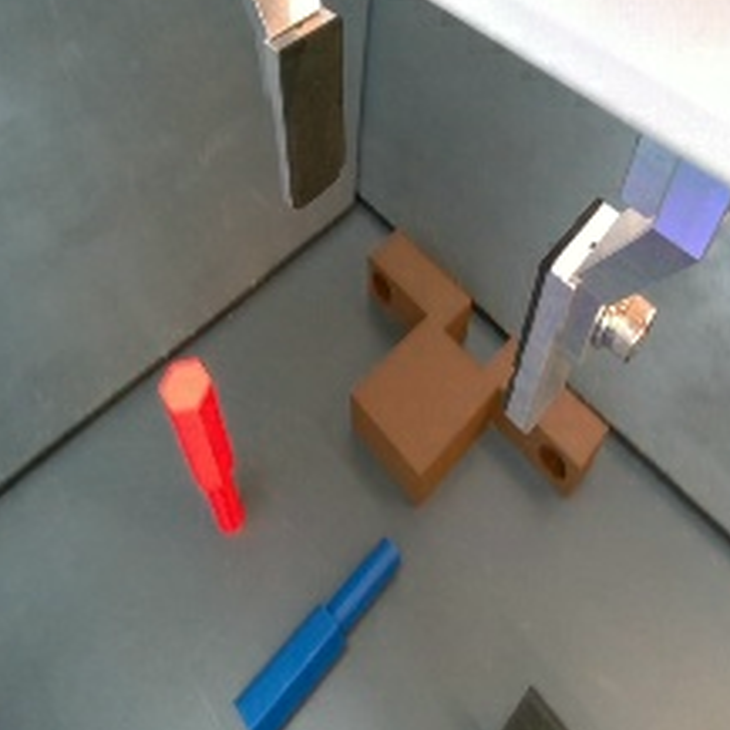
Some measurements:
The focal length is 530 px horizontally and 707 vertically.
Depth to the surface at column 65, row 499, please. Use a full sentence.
The distance between the lens and the surface at column 65, row 499 is 32 centimeters.
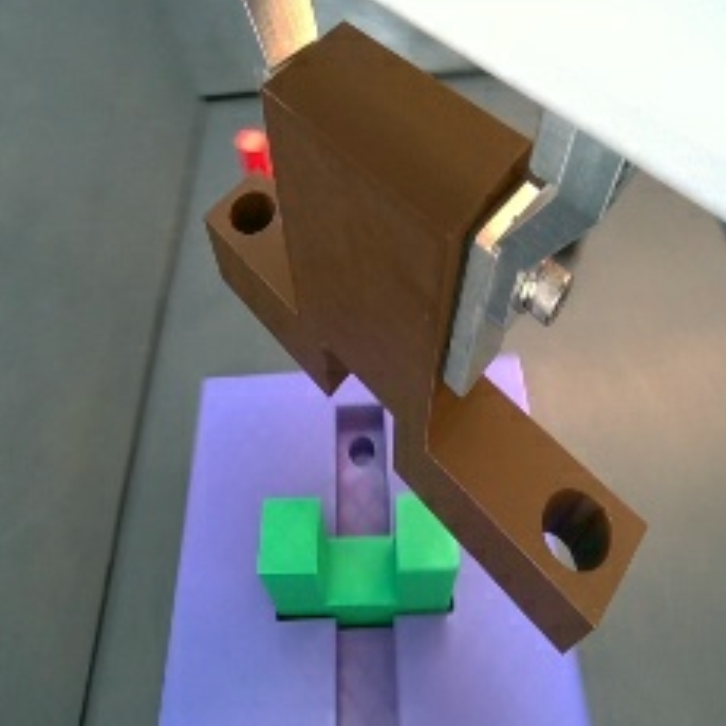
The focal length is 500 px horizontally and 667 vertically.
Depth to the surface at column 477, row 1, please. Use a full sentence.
The distance between the lens and the surface at column 477, row 1 is 7 centimeters.
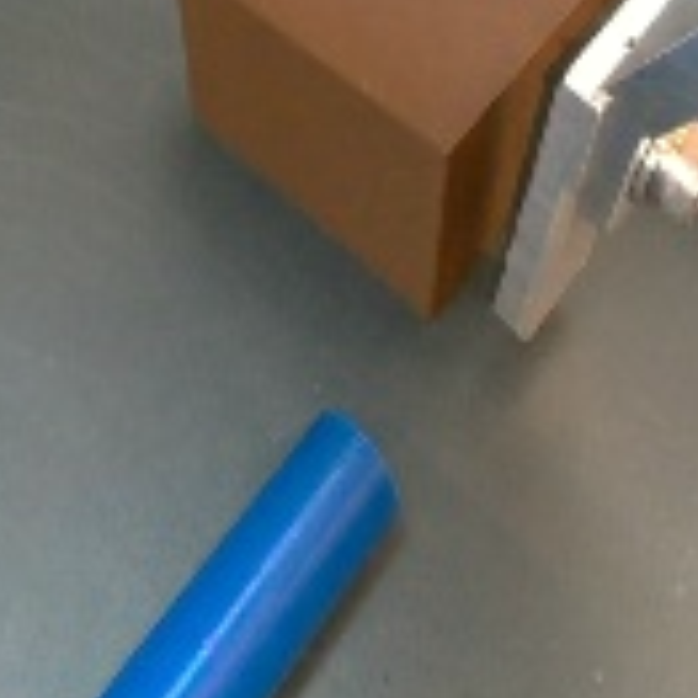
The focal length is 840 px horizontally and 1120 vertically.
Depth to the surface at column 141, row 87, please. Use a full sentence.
The distance between the lens and the surface at column 141, row 87 is 17 centimeters.
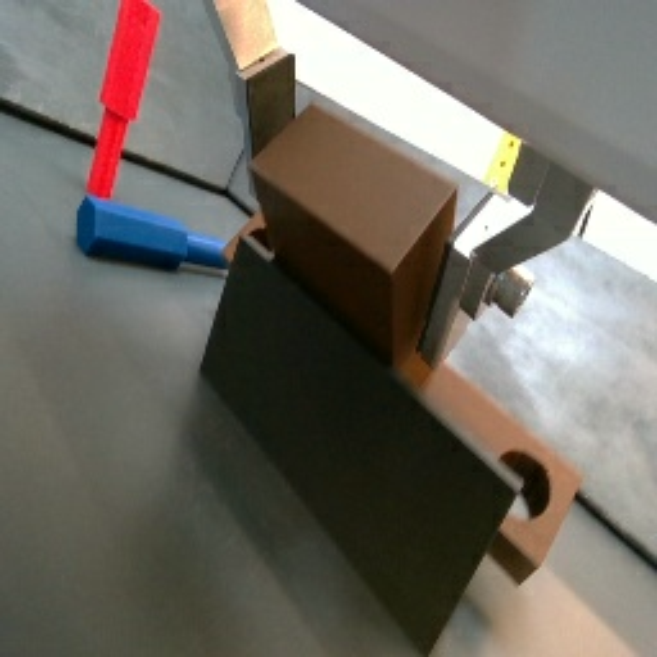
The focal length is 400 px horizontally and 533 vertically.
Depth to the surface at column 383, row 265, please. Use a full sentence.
The distance between the lens and the surface at column 383, row 265 is 11 centimeters.
